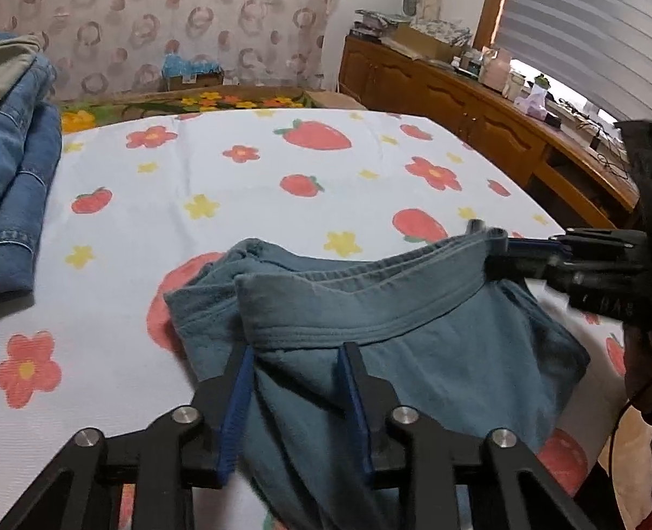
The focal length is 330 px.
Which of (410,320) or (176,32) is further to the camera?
(176,32)

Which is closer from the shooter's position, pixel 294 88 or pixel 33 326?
pixel 33 326

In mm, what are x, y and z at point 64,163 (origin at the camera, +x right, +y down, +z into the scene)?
(-245, -99, 235)

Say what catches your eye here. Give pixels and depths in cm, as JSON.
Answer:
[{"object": "fruit-and-flower sheet", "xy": [250, 180], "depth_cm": 26.1}, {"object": "wooden cabinet", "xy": [493, 126], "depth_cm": 126.0}]

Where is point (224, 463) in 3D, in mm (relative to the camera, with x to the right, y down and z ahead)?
(-23, 46, 66)

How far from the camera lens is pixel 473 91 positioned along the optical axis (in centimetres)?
128.9

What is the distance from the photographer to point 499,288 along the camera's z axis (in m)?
0.193

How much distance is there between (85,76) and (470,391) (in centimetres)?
211.5

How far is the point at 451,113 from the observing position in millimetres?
1431

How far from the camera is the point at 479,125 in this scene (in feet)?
4.335

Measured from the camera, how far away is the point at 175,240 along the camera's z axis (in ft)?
0.648

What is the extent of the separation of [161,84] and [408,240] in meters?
1.913

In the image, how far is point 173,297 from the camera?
5.48 inches

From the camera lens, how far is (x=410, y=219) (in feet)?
0.889

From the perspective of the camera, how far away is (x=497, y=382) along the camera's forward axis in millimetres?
150

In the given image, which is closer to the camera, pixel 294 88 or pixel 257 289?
pixel 257 289

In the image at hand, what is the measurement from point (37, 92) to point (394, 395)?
32.8 centimetres

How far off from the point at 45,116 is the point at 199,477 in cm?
33.6
